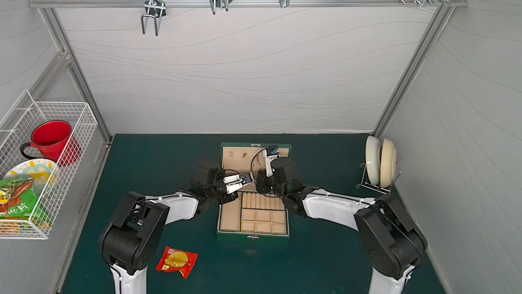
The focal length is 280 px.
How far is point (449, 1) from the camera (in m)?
0.799
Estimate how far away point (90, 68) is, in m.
1.009
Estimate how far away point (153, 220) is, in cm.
53.0
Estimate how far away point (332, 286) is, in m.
0.838
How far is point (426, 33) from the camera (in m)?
0.926
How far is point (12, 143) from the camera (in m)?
0.692
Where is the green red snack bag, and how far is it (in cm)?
(17, 198), 55.4 cm
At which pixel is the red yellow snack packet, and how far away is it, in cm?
(172, 259), 86.9 cm
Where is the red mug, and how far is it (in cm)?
(54, 138), 68.3 cm
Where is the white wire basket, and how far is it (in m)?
(18, 185), 0.565 m
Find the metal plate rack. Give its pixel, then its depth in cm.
(365, 183), 104.0 cm
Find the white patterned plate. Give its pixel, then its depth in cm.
(42, 172), 68.4 cm
